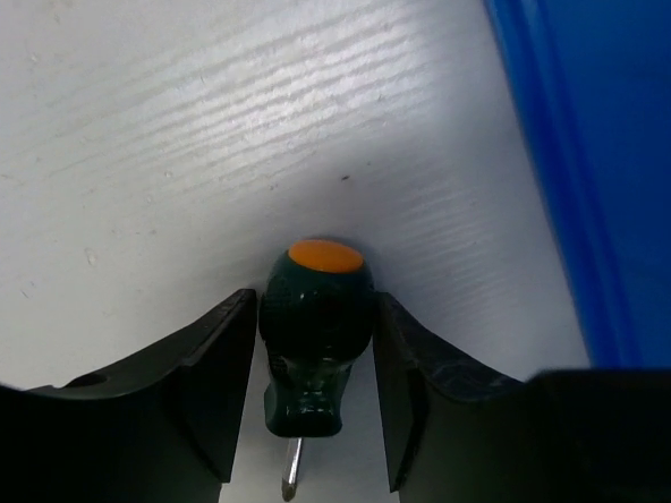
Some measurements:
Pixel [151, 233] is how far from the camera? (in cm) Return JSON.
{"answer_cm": 14.8}
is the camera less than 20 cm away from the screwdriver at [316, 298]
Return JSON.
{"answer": true}
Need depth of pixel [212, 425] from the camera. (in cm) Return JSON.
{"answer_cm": 9.9}
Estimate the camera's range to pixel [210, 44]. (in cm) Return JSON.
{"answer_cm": 13.5}
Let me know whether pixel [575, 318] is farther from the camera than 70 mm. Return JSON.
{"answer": true}
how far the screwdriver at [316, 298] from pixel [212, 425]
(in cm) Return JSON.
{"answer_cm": 4.2}
